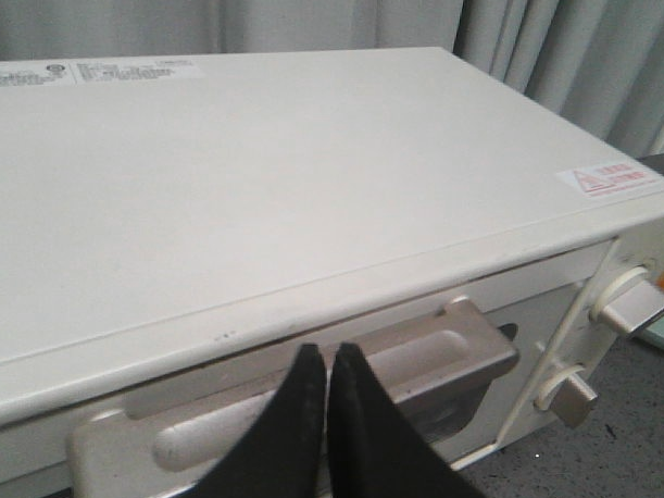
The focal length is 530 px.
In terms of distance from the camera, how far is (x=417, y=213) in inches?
7.95

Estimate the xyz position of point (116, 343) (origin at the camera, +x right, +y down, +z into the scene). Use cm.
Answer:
(-5.4, 2.4, 13.7)

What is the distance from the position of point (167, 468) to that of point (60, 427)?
3.1cm

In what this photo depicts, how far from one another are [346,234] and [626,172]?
15.4cm

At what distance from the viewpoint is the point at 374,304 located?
16.4 cm

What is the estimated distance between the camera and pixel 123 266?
0.16 metres

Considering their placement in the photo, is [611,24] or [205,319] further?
[611,24]

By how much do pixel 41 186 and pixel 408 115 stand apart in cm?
17.2

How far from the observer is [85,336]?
5.39 inches

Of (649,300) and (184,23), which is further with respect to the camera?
(184,23)

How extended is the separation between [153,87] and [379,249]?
150 mm

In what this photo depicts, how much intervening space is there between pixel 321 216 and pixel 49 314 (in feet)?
0.30

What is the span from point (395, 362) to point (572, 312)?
0.423 feet

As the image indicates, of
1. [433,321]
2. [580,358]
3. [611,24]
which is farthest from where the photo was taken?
[611,24]

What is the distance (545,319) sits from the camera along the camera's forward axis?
24.2 cm

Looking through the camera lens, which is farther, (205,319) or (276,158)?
(276,158)

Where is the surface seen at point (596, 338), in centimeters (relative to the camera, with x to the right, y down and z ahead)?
(13.6, 4.6, 28.1)

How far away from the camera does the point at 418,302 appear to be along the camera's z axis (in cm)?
17.6

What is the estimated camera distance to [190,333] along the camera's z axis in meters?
0.14

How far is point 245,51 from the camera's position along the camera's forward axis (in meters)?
0.42

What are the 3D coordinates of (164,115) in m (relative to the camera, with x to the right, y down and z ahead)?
(-0.075, -0.060, 0.238)

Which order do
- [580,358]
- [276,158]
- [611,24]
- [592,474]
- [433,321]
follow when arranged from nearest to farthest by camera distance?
[433,321]
[276,158]
[580,358]
[592,474]
[611,24]

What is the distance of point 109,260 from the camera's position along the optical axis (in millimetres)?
160
